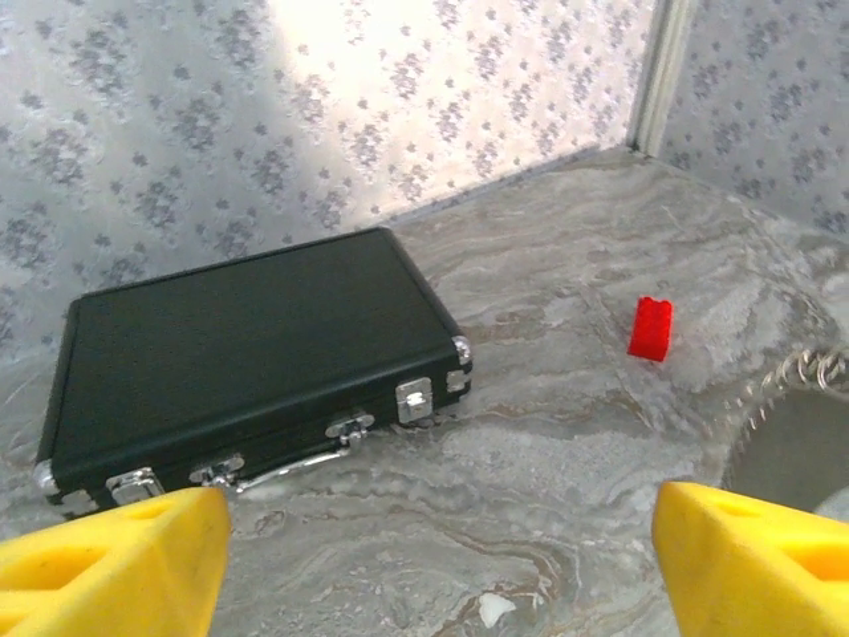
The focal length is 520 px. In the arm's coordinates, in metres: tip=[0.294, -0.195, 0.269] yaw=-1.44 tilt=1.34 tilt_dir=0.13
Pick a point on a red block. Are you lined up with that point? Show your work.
Red block: pixel (650, 328)
Going straight down, the gripper lands: below the picture
Error right in the picture ≈ 0.187 m
Error up in the picture ≈ 0.309 m
Picture right, in the arm's axes = (cos(yaw), sin(yaw)) = (cos(-1.44), sin(-1.44)) = (0.130, -0.991)
Picture up, in the arm's axes = (-sin(yaw), cos(yaw)) = (0.991, 0.130)
Move = error right × picture right + error up × picture up = 0.187 × (0.130, -0.991) + 0.309 × (0.991, 0.130) = (0.331, -0.145) m
New position = tip + move = (0.294, -0.195) + (0.331, -0.145) = (0.625, -0.340) m
Length of the move = √(0.331² + (-0.145)²) = 0.361 m
Lined up (within 0.02 m)? 0.361 ≥ 0.02, so no
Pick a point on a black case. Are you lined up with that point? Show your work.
Black case: pixel (239, 345)
Going straight down, the gripper lands: below the picture
Error right in the picture ≈ -0.155 m
Error up in the picture ≈ 0.243 m
Picture right, in the arm's axes = (cos(yaw), sin(yaw)) = (cos(-1.44), sin(-1.44)) = (0.130, -0.991)
Picture up, in the arm's axes = (-sin(yaw), cos(yaw)) = (0.991, 0.130)
Move = error right × picture right + error up × picture up = -0.155 × (0.130, -0.991) + 0.243 × (0.991, 0.130) = (0.221, 0.185) m
New position = tip + move = (0.294, -0.195) + (0.221, 0.185) = (0.515, -0.010) m
Length of the move = √(0.221² + 0.185²) = 0.288 m
Lined up (within 0.02 m)? 0.288 ≥ 0.02, so no
